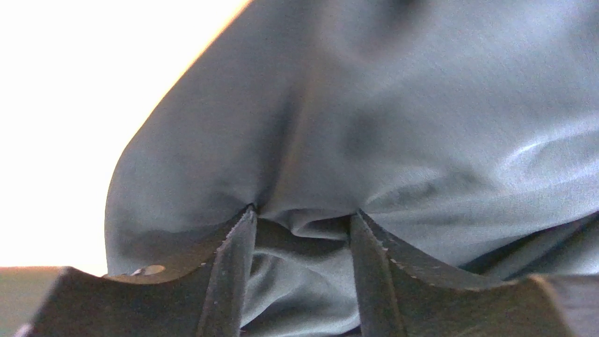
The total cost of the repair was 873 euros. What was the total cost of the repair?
873 euros.

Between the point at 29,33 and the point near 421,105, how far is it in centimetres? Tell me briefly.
approx 13.3 cm

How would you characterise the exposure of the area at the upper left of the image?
Very bright and overexposed.

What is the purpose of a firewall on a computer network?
A firewall monitors network traffic and blocks connections that are not permitted.

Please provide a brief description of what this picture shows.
The picture shows a dark grey piece of fabric with folds and creases, with two black gripper fingers at the lower edge, against a bright white area on the left.

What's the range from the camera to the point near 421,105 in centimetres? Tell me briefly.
Close to 11.2 cm.

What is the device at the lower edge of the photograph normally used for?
It is normally used for grasping and holding objects.

